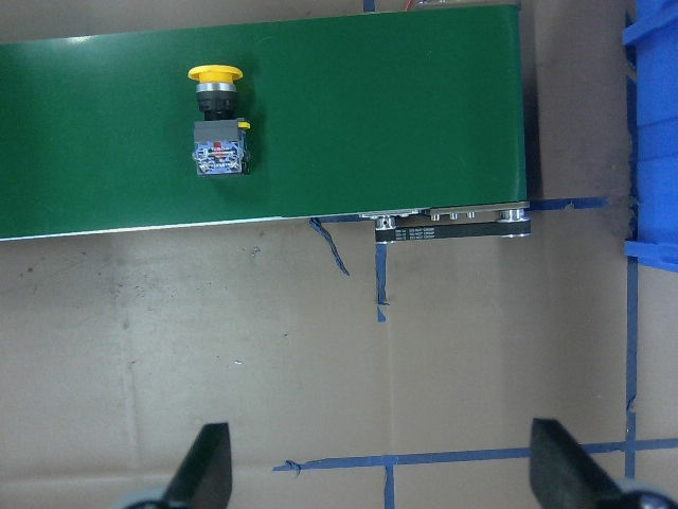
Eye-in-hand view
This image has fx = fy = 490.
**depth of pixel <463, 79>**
About 380 millimeters.

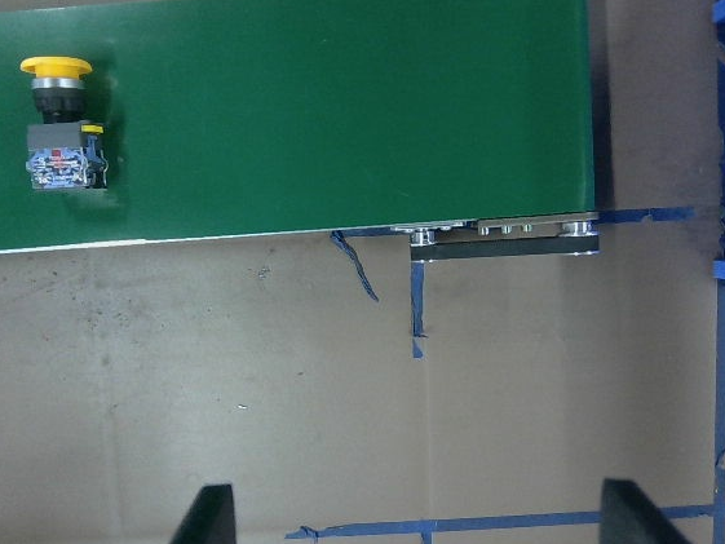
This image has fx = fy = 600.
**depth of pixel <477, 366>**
About 469 millimeters.

